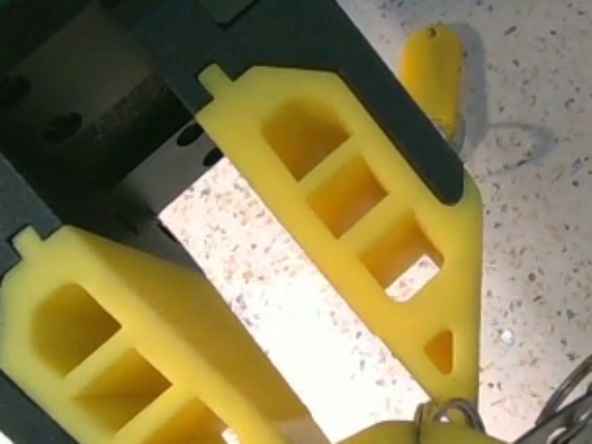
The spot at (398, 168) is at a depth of 11.0cm.
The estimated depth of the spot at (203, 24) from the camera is 11.1cm.
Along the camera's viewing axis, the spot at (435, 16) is 27.0cm out.
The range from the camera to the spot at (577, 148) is 23.2cm.
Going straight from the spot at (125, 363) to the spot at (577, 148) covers 17.0cm.
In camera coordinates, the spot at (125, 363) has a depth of 11.3cm.
